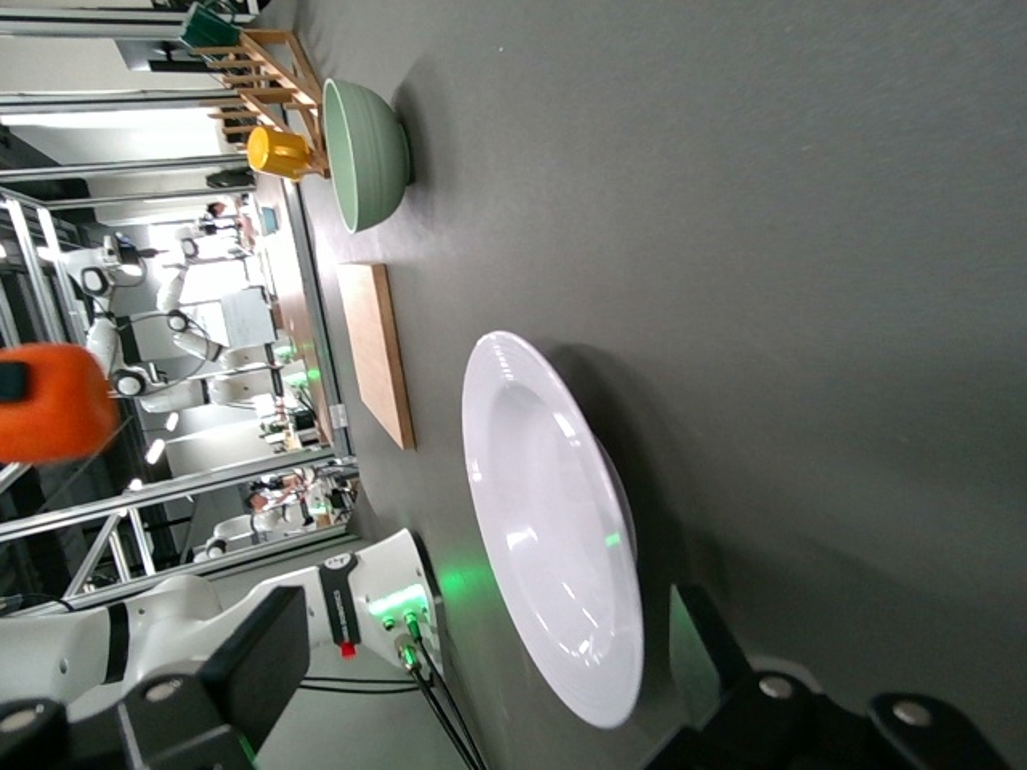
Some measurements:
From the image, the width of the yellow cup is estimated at 6.5 cm.
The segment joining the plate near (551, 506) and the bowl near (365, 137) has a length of 33.6 cm.
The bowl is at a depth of 50.5 cm.
